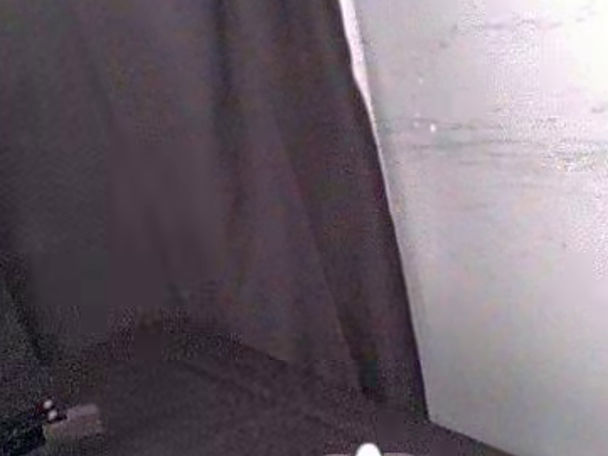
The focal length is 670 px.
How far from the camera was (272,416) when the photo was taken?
1.980ft

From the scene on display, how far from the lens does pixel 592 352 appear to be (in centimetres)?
75.6

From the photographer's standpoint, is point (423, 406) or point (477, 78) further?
point (423, 406)

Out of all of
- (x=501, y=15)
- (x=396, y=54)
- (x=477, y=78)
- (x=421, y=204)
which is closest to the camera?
(x=501, y=15)

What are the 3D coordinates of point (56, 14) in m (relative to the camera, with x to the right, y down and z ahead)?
(-0.285, -0.247, 0.769)

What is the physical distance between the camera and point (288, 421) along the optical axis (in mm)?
588

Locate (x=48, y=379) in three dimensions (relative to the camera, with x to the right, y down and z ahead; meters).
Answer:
(-0.303, 0.180, 0.793)

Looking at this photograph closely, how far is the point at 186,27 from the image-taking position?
824 mm

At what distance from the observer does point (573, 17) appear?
0.644 metres

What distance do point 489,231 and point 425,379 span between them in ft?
0.956

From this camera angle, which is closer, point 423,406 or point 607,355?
point 607,355

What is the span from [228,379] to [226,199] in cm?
28.0

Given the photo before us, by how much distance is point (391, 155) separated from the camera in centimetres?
89.9

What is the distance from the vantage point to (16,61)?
2.495 ft

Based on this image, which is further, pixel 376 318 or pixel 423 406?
pixel 423 406

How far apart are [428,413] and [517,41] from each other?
0.578 metres

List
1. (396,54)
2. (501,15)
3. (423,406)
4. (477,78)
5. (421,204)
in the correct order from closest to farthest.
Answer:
(501,15)
(477,78)
(396,54)
(421,204)
(423,406)

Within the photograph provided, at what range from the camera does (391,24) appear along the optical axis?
824 millimetres

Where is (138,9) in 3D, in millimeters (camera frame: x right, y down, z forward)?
(-198, -264, 801)

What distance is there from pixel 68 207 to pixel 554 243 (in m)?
0.582

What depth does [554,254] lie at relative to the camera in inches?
29.57

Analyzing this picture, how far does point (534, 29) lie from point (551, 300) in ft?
1.024

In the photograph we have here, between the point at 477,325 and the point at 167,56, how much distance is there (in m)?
0.530
